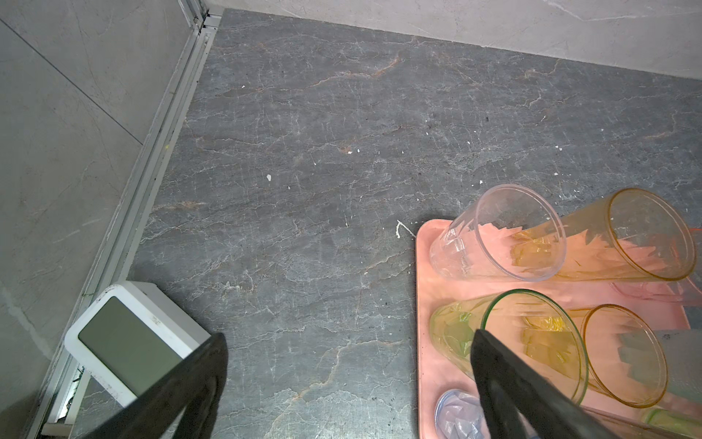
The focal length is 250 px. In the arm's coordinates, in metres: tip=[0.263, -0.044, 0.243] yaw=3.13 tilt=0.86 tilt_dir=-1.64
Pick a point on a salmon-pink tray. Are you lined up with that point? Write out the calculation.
Salmon-pink tray: at (440, 377)
Spot straight below the gripper: (334, 328)
Error right in the image ≈ 0.128 m
Error up in the image ≈ -0.053 m
Image right, in the arm's axes = (cos(yaw), sin(yaw)) = (cos(3.13), sin(3.13)) = (-1.000, 0.012)
Image up, in the arm's axes = (-sin(yaw), cos(yaw)) = (-0.012, -1.000)
Move = error right × image right + error up × image up = 0.128 × (-1.000, 0.012) + (-0.053) × (-0.012, -1.000) = (-0.127, 0.055) m
Target = tip + move = (0.263, -0.044) + (-0.127, 0.055) = (0.136, 0.011) m
Length of the move = √((-0.127)² + 0.055²) = 0.138 m
Lined up (within 0.02 m)? 0.138 ≥ 0.02, so no
